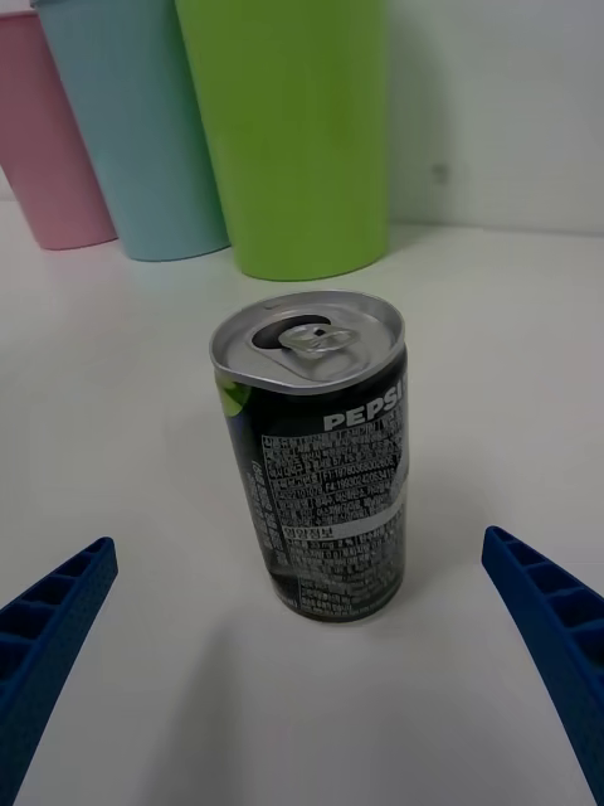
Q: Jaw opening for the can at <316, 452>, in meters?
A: 0.048 meters
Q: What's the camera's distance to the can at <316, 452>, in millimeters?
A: 125 millimeters
